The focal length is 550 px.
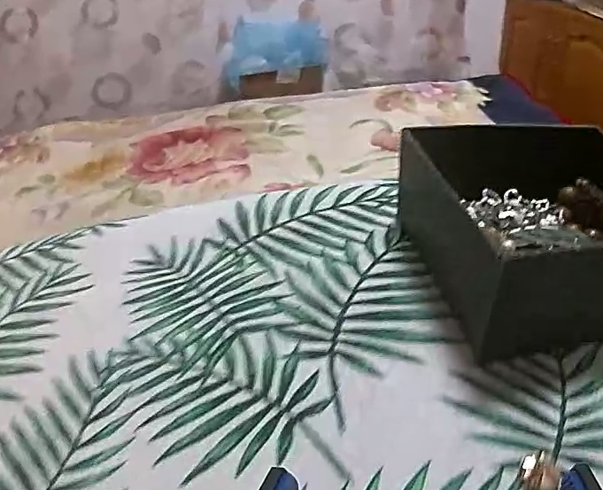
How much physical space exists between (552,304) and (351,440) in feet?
0.316

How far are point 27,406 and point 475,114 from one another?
1271mm

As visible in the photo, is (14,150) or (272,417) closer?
(272,417)

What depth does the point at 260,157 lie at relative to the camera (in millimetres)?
1123

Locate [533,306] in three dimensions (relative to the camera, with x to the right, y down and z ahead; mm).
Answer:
(91, 23, 199)

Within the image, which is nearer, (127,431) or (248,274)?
(127,431)

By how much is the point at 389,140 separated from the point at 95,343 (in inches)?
39.72

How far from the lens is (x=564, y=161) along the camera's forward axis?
0.303m

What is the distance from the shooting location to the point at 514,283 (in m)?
0.190

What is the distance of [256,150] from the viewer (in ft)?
3.785

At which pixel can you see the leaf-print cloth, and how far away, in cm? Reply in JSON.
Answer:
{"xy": [96, 376], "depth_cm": 23.0}

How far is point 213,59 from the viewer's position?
2008 mm

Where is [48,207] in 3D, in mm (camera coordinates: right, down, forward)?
(-499, -89, 988)

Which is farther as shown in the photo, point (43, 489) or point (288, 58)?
point (288, 58)

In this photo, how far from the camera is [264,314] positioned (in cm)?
25.4

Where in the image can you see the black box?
(557,243)

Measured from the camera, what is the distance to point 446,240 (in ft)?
0.777

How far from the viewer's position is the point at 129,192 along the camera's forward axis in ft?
3.374
